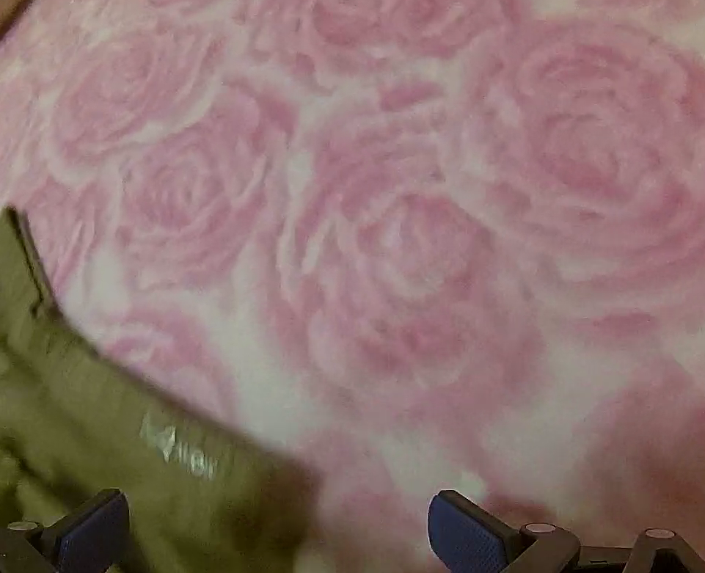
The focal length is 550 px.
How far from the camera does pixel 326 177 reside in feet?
0.762

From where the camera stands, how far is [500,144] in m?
0.207

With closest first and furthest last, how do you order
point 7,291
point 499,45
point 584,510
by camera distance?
point 584,510 → point 499,45 → point 7,291

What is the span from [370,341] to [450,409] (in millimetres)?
40

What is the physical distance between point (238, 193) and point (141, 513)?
0.149 metres

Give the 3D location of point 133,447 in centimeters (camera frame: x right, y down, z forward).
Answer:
(-8.9, 6.5, 20.3)

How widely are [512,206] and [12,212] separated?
31.5 cm

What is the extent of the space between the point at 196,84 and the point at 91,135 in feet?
0.286

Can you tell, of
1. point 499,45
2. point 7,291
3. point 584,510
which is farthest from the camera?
point 7,291

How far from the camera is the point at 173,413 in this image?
20.2 centimetres

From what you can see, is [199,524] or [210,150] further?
[210,150]

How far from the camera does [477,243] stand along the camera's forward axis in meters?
0.200

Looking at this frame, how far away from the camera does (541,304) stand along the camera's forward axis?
186 millimetres

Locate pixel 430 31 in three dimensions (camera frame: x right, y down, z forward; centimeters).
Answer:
(3.9, -11.9, 23.4)

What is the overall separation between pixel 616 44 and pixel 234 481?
0.234 meters

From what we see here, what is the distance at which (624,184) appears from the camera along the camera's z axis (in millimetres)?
184

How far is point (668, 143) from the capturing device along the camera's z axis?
0.181 meters

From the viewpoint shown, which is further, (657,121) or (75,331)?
(75,331)

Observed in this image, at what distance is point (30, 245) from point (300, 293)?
0.204 m

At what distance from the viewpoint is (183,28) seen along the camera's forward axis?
30.8cm

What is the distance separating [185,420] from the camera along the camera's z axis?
197 millimetres

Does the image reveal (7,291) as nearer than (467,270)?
No

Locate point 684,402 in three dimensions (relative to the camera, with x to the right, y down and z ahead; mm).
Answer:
(113, 34, 157)
